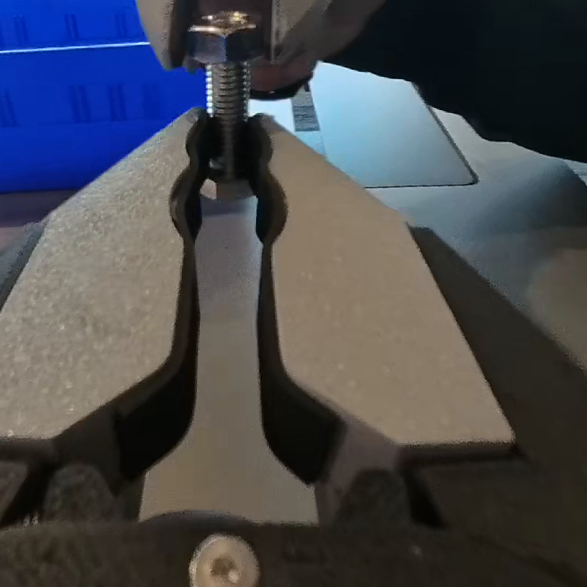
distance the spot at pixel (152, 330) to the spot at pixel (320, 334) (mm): 22
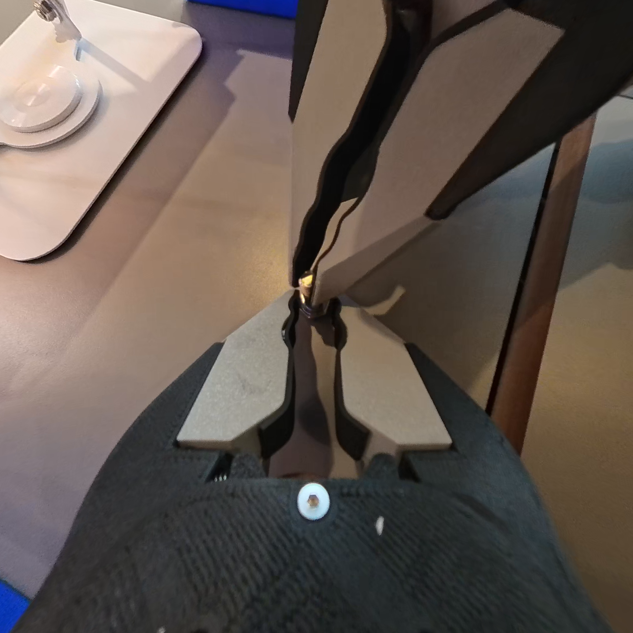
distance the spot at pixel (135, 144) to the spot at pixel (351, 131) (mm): 192
